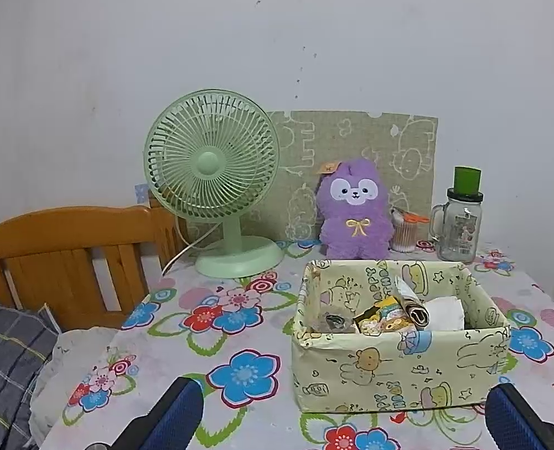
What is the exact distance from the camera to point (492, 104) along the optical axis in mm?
629

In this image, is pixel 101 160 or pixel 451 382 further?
pixel 101 160

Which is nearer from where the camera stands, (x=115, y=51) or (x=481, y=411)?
(x=481, y=411)

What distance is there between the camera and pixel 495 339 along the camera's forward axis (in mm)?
235

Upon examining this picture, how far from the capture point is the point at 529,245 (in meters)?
0.706

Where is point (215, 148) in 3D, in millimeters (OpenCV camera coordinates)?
(-94, -116, 496)

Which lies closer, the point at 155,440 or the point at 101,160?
the point at 155,440

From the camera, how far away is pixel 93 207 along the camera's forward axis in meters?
0.777

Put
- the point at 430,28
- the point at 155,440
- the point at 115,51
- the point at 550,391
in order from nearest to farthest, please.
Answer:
1. the point at 155,440
2. the point at 550,391
3. the point at 430,28
4. the point at 115,51

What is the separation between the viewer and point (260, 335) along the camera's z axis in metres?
0.432

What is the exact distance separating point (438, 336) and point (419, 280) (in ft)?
0.484

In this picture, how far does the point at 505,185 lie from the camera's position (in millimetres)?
676

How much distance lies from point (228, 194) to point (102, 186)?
1.461 ft

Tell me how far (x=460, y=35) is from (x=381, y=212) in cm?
45.7

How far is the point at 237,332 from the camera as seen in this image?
0.443 m

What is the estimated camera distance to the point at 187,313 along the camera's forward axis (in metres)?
0.501

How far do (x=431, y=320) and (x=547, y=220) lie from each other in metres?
0.672

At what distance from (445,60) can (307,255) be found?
1.721 ft

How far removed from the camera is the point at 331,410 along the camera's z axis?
11.12 inches

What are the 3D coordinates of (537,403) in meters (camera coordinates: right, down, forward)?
(0.269, 0.180, 0.242)

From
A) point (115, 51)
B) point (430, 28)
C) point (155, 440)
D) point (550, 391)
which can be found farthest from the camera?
point (115, 51)

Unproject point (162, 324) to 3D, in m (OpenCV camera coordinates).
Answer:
(-0.176, 0.140, 0.476)

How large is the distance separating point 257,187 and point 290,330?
23.4 centimetres
